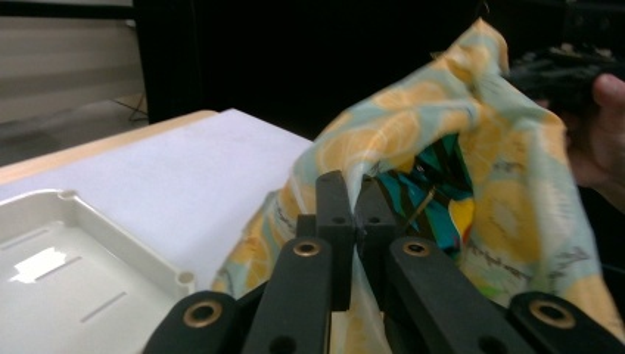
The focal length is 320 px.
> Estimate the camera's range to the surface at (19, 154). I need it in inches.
57.4in, roughly.
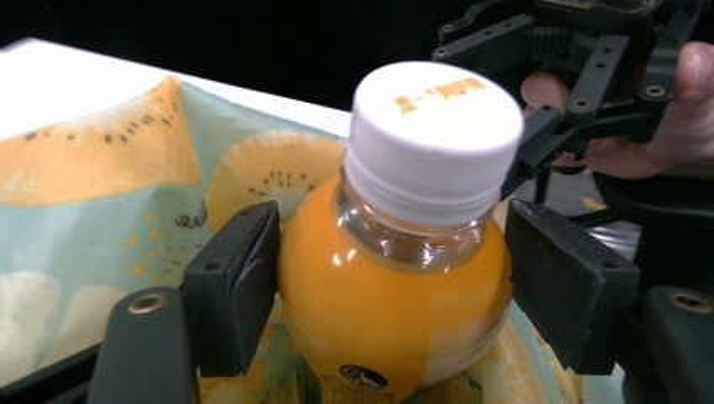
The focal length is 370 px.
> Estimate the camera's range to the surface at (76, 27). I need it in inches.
44.4in, roughly.
